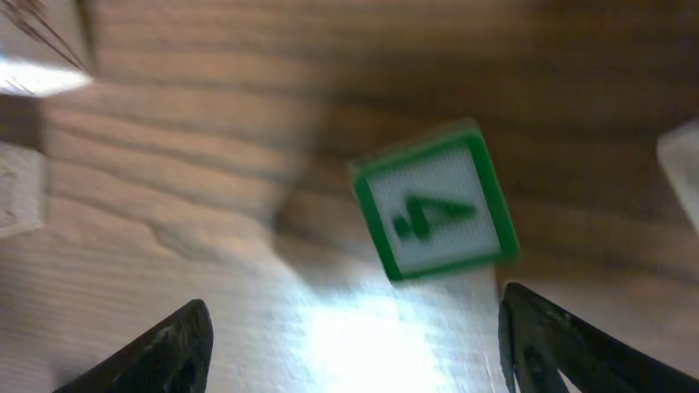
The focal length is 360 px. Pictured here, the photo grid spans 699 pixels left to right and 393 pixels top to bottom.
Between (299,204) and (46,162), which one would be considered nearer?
(299,204)

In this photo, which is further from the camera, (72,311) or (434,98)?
(72,311)

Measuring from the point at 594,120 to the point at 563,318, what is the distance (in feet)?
0.181

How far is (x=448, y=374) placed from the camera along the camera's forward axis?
11.5cm

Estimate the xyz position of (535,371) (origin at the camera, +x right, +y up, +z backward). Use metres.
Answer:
(0.045, -0.042, -0.082)

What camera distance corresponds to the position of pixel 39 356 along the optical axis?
0.519ft

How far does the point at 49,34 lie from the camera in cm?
11.5

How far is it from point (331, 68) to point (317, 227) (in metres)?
0.051

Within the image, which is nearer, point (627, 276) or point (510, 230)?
point (510, 230)

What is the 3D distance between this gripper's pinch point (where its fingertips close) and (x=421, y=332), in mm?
33

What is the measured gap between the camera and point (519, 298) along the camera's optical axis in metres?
0.087

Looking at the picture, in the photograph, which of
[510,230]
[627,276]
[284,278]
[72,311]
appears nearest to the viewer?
[510,230]

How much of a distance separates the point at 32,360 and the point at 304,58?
0.182 meters

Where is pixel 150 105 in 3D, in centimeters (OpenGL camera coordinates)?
(-7.0, 3.2, -12.5)

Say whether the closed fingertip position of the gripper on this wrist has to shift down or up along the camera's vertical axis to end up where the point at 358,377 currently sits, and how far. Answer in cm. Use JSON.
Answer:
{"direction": "down", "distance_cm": 2.8}

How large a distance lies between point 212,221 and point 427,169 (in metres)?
0.083

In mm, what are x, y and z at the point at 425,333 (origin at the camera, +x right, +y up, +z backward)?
(26, -45, -114)

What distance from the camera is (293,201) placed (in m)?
0.118

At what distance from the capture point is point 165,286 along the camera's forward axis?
136 millimetres

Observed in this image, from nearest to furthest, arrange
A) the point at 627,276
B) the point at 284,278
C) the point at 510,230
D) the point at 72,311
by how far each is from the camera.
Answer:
the point at 510,230 → the point at 627,276 → the point at 284,278 → the point at 72,311

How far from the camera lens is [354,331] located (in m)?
0.120

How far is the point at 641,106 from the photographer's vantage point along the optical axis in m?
0.091

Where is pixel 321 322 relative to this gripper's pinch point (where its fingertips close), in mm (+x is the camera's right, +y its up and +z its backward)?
(-8, -9, -28)

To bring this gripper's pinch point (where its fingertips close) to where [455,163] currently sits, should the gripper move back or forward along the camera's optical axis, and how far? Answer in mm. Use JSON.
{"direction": "back", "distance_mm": 19}

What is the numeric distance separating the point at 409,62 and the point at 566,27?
0.136ft

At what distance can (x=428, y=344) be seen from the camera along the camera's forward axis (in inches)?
4.52

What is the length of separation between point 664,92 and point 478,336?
0.084m
